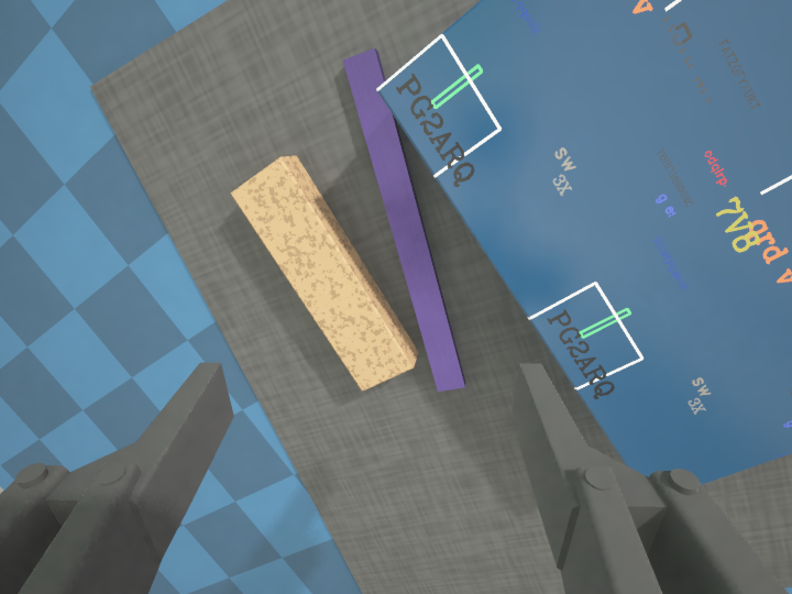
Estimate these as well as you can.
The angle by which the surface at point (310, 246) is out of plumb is 90°.
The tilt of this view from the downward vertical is 22°.
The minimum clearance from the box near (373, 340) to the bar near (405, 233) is 5 mm.
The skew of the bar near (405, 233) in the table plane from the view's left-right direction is 74°.
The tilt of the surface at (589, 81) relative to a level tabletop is 0°.
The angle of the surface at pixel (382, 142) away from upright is 90°.
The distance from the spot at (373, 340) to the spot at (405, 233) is 50 mm.
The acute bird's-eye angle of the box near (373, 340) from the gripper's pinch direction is 59°.
